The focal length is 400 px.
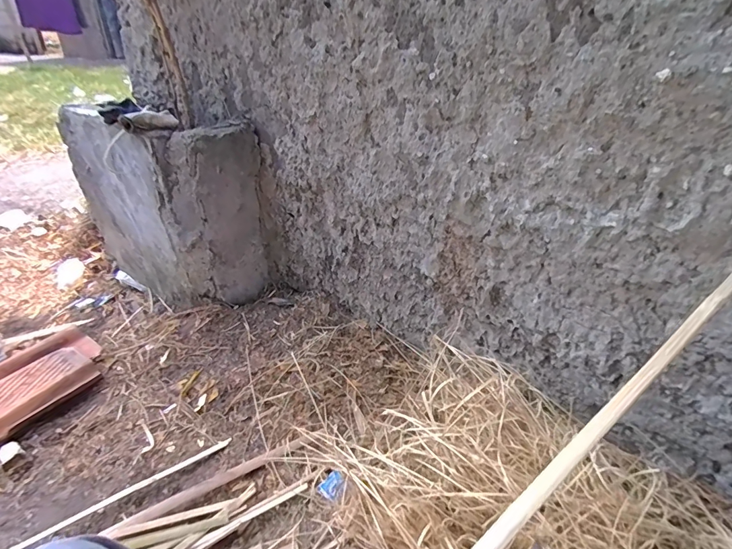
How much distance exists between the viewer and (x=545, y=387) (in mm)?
952

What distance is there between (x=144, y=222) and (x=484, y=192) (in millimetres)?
1033

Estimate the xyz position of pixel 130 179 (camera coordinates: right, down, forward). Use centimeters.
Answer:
(-69.9, -28.1, 118.0)

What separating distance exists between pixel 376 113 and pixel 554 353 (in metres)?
0.68

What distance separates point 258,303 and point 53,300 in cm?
79.2

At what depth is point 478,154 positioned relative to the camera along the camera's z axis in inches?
32.08

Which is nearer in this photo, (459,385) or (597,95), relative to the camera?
(597,95)

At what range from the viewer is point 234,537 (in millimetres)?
820

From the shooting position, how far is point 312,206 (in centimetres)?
115.9

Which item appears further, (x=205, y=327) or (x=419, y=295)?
(x=205, y=327)

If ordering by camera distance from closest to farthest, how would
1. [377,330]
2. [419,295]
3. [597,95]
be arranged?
[597,95] → [419,295] → [377,330]

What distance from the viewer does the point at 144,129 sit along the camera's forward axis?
3.377 feet

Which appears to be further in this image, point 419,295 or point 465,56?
point 419,295

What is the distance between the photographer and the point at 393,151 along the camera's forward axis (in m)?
0.92

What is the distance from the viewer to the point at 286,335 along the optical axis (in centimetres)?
119.1

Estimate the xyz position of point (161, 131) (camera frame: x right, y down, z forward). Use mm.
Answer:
(-533, -373, 1036)

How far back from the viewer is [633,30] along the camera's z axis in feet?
1.98

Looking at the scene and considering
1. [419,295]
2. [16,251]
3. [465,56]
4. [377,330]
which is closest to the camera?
[465,56]

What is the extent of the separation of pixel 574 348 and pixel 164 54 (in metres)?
1.37

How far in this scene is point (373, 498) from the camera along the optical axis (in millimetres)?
755

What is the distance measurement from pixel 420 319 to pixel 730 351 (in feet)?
2.09

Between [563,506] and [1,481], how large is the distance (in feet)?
3.95

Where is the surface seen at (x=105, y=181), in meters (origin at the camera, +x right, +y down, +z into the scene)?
(-0.832, -0.296, 1.270)
